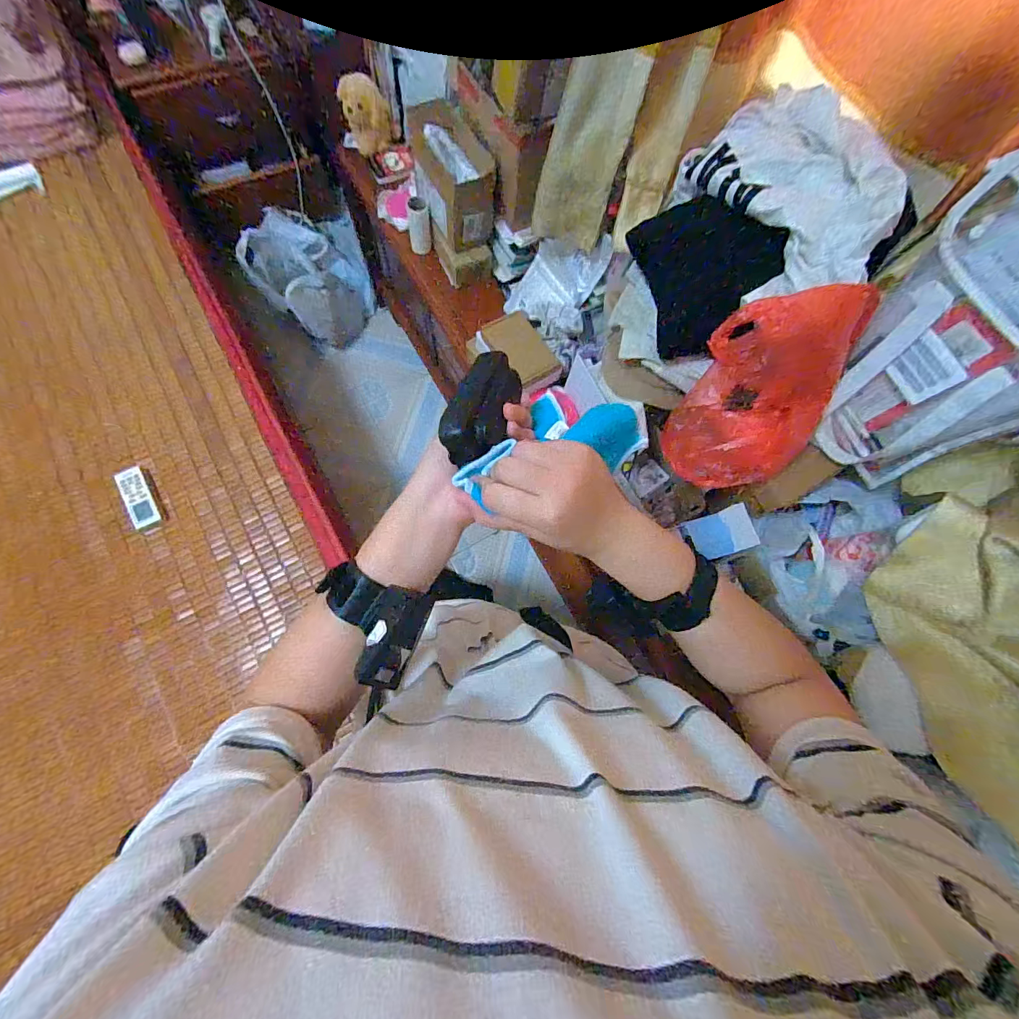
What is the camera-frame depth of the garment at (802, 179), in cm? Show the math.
Edge pixels: (732, 114), (866, 280)
Real span parallel to the image plane ≈ 27.1 cm
Apparent span = √((866 − 732)² + (280 − 114)²) = 213 px
Focal length ≈ 430 px
Depth = focal length × real span / apparent span = 430 × 27.1 / 213 = 54.7 cm
